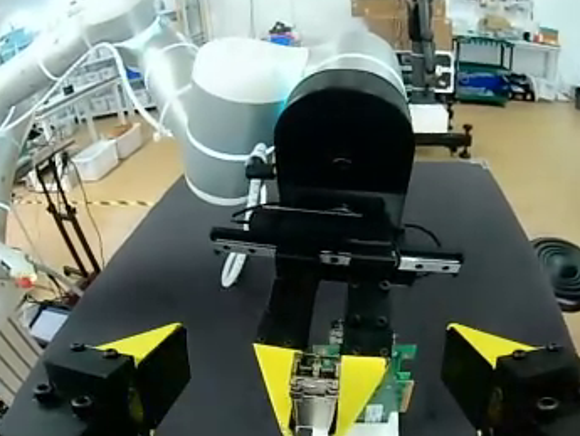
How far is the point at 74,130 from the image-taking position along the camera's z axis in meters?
4.356

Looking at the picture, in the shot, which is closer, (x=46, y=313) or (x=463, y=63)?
(x=46, y=313)

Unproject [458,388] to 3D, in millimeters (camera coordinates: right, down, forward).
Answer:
(49, 52, 89)

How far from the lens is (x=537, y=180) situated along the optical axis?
1895 mm

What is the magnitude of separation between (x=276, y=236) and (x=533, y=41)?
4.386m

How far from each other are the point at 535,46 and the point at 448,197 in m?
3.860

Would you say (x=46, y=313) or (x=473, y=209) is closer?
(x=473, y=209)

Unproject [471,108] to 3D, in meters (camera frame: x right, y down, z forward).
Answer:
(1.787, -1.090, 3.081)

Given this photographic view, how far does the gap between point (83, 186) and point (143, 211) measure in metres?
1.040

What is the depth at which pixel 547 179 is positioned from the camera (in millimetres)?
1899

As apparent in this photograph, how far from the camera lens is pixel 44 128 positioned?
243.9 centimetres

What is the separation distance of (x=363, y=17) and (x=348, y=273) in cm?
365.6

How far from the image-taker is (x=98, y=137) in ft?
11.267

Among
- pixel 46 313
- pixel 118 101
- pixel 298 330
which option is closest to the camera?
pixel 298 330

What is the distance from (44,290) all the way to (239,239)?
204.7 centimetres

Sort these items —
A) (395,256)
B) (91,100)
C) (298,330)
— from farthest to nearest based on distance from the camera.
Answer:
1. (91,100)
2. (395,256)
3. (298,330)

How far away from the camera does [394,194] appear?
7.14 inches

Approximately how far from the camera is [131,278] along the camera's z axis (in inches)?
20.14

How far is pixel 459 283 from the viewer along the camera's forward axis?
42.1 centimetres

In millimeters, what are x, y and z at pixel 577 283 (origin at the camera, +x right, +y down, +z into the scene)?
(858, 211, 800)

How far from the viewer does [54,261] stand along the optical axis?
1895 millimetres

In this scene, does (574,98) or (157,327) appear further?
(574,98)

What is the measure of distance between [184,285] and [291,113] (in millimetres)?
394
